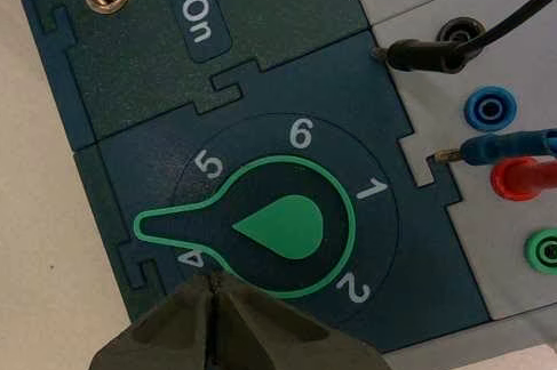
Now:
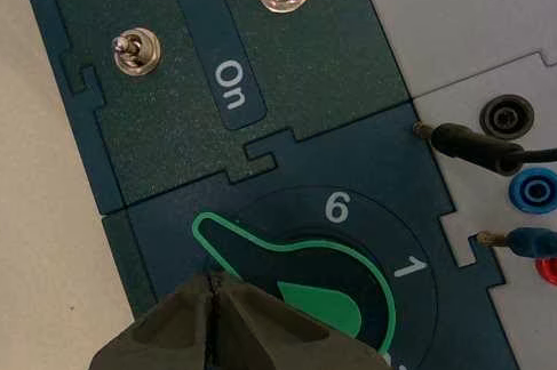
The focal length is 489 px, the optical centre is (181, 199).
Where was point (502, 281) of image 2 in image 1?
[459, 199]
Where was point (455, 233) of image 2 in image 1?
[414, 154]
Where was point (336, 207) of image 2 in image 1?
[300, 133]
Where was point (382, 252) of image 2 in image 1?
[344, 176]
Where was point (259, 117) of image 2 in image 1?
[224, 49]
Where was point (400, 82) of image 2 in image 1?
[360, 10]
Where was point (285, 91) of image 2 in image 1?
[249, 23]
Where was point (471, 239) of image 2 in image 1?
[429, 159]
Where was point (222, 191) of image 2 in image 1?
[190, 122]
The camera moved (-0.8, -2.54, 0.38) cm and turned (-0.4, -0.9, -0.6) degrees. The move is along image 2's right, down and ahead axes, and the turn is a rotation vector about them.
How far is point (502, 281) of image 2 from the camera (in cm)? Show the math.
In image 1: (459, 199)
Lens distortion: small
With the camera's turn undone = (459, 199) rotated by (0.4, 0.9, 0.6) degrees = (469, 199)
Shift in y = 199 - 281 = -82 px
Pixels from centre = 199 - 199 = 0 px
Depth = (focal length · move down - pixels from centre · move ahead) / shift = (489 · (-2.54) - 0 · 0.38) / (-82) = (-1242.06 - 0) / (-82) = -1242.06 / (-82) = 15.1 cm
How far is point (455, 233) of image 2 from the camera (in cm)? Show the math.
In image 1: (414, 154)
Lens distortion: small
With the camera's turn undone = (414, 154) rotated by (0.4, 0.9, 0.6) degrees = (424, 153)
Shift in y = 153 - 233 = -80 px
Pixels from centre = 153 - 199 = -46 px
Depth = (focal length · move down - pixels from centre · move ahead) / shift = (489 · (-2.54) - (-46) · 0.38) / (-80) = (-1242.06 - (-17.48)) / (-80) = -1224.58 / (-80) = 15.3 cm
